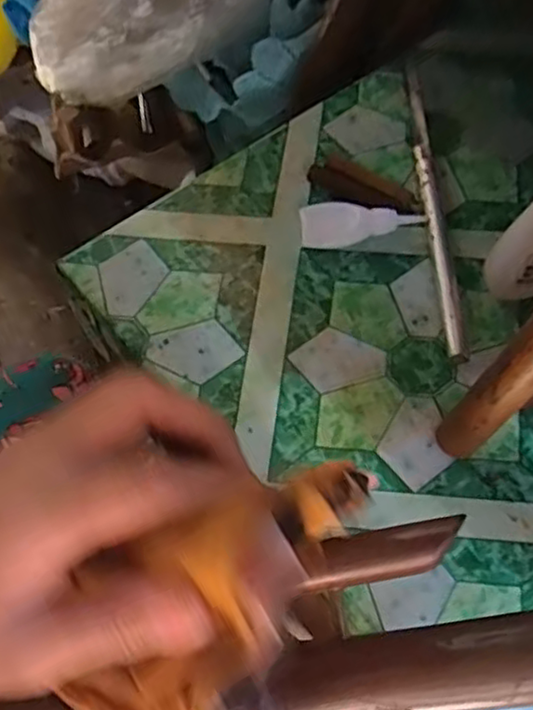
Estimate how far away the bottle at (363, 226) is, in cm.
43.8
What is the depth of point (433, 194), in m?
0.439
